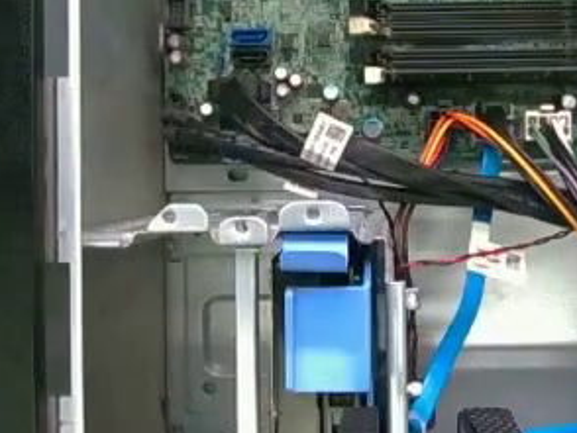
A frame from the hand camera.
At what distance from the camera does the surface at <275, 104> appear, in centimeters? I'd estimate 33.1cm.
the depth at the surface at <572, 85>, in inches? Close to 12.3in.
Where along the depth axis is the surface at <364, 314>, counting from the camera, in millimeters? The depth is 196mm.
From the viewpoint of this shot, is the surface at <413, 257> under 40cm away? Yep
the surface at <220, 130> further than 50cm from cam Nope
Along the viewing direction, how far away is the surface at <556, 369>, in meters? Around 0.346m.
